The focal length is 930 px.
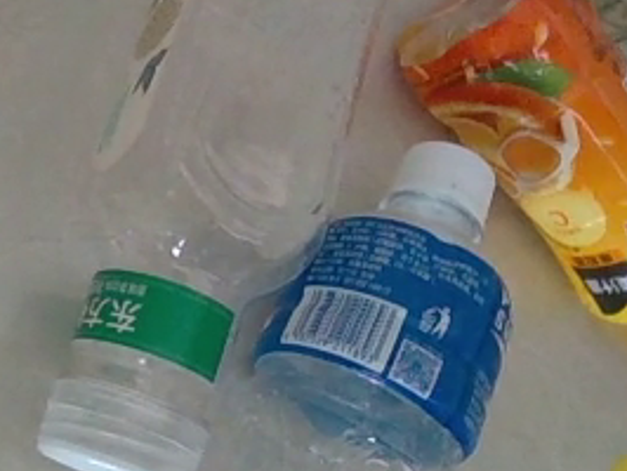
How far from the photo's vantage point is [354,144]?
0.334 meters

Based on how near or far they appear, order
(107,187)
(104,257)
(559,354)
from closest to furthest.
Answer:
(107,187)
(104,257)
(559,354)

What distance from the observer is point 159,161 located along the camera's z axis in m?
0.228

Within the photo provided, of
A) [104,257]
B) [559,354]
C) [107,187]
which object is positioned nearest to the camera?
[107,187]

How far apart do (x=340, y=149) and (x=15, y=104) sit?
0.306 feet

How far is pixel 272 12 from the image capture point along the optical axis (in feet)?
0.827

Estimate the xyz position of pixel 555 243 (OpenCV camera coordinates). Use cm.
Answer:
(8.5, 0.2, 35.8)

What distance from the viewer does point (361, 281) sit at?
0.845ft

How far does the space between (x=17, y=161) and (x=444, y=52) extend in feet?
0.481

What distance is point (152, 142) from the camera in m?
0.229

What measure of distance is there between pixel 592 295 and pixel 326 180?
15.3cm

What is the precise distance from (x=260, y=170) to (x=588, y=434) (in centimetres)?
20.3

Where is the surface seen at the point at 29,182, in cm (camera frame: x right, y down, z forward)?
(-8.1, -1.5, 25.5)

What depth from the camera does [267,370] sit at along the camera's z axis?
10.58 inches

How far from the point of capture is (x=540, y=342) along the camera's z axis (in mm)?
374

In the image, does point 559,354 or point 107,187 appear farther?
point 559,354

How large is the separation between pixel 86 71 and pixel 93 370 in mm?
100

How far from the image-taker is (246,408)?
0.288 metres

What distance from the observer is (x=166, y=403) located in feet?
0.723

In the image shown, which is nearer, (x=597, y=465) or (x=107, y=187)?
(x=107, y=187)

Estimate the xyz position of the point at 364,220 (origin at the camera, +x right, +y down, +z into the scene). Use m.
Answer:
(0.013, -0.005, 0.271)

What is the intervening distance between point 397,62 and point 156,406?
18.4 cm
